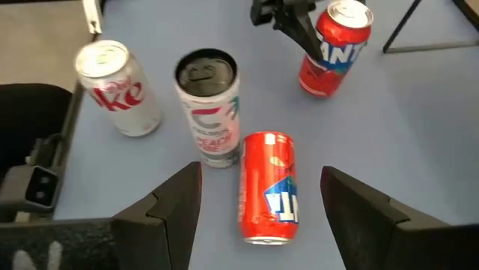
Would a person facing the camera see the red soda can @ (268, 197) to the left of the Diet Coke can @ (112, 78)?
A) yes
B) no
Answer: A)
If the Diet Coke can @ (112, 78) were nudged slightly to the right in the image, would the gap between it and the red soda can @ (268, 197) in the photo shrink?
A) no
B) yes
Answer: B)
